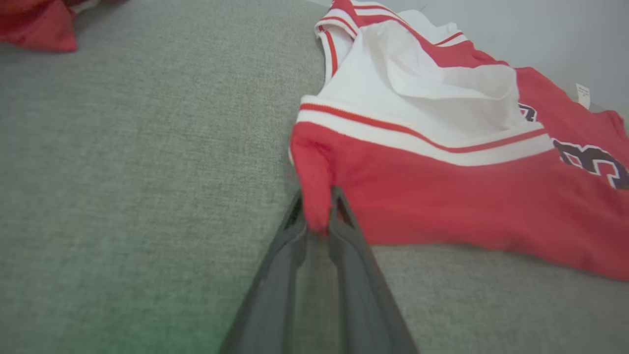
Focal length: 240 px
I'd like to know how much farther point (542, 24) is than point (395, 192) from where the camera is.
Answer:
approx. 13.1 inches
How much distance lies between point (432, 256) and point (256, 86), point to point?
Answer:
approx. 5.1 inches
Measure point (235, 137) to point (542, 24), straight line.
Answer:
approx. 26.4 inches
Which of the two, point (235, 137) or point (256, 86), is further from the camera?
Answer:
point (256, 86)
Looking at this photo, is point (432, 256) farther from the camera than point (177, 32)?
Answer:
no
